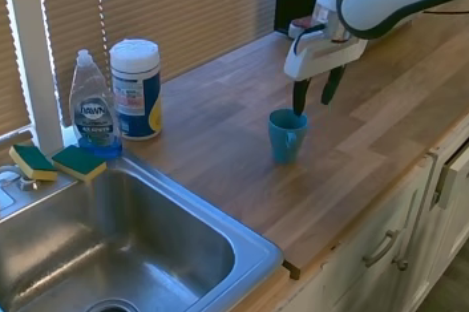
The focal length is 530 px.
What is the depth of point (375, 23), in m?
0.78
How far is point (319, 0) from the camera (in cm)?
93.0
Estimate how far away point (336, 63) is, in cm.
100.0
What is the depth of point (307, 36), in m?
0.92
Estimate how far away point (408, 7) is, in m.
0.75
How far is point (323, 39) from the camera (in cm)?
93.4
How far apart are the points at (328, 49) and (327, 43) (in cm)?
2.3
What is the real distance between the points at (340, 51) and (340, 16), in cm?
18.8
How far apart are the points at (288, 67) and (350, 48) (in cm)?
14.5
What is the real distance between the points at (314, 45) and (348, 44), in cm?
11.3
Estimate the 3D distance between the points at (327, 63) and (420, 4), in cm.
25.8
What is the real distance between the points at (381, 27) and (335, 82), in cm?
28.1
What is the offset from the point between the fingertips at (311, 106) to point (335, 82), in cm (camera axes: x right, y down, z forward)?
4.4, -4.7, -1.2
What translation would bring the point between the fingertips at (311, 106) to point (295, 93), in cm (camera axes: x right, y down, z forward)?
-4.3, -2.5, -5.1
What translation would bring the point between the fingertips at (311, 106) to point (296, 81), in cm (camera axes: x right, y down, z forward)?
-4.5, -4.7, -6.9
